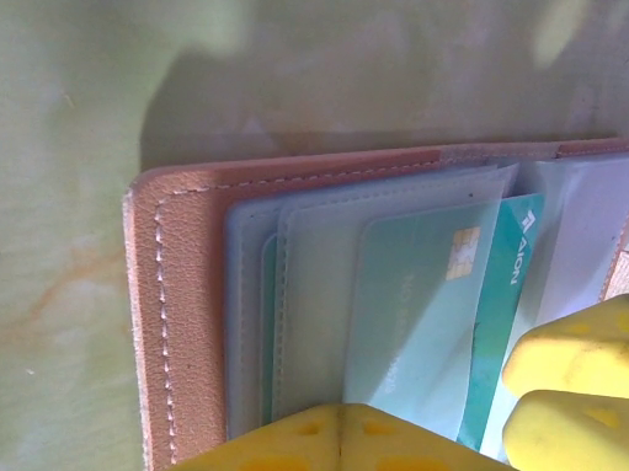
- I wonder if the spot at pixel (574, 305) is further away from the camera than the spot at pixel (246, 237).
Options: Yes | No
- Yes
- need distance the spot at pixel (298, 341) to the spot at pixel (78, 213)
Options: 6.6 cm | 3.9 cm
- 3.9 cm
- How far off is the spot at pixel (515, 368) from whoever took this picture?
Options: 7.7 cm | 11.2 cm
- 11.2 cm
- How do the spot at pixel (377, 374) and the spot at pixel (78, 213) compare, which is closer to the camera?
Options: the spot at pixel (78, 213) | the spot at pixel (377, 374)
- the spot at pixel (78, 213)
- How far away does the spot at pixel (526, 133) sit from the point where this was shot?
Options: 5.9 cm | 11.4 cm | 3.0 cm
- 11.4 cm
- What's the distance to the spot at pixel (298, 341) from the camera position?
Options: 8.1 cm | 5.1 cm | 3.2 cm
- 8.1 cm
